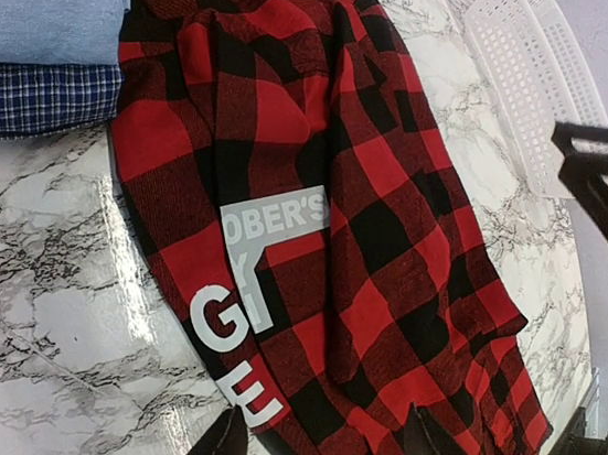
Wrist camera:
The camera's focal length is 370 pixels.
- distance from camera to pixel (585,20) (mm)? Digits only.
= 455
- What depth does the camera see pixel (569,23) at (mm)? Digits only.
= 480
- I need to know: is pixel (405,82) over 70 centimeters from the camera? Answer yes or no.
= no
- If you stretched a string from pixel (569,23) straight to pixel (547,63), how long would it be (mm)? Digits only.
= 308
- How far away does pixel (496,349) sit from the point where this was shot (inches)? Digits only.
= 12.5
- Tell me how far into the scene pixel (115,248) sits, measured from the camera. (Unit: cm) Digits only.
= 17.5
